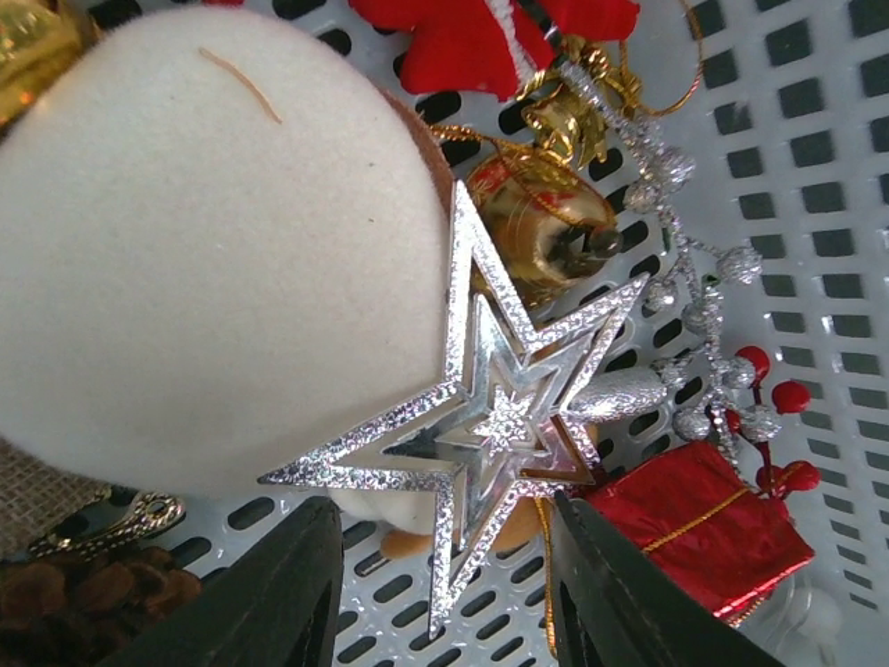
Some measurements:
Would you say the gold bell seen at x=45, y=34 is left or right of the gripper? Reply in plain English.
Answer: Aligning the TCP with the gold bell seen at x=45, y=34 requires a shift to the left.
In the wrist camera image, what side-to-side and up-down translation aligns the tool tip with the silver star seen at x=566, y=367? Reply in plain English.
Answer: To line the gripper up with the silver star seen at x=566, y=367, it should move 0.9 inches to the right and 0.6 inches up.
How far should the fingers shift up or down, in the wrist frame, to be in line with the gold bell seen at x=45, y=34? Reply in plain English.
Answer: The gripper-frame vertical offset from the gripper line to the gold bell seen at x=45, y=34 comes out to 3.0 inches up.
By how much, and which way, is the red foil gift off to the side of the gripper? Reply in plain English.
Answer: For the fingers to line up with the red foil gift, the hand should shift 2.3 inches to the right.
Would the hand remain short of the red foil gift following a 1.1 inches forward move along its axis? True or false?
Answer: false
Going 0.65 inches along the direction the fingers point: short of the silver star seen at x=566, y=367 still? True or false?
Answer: true
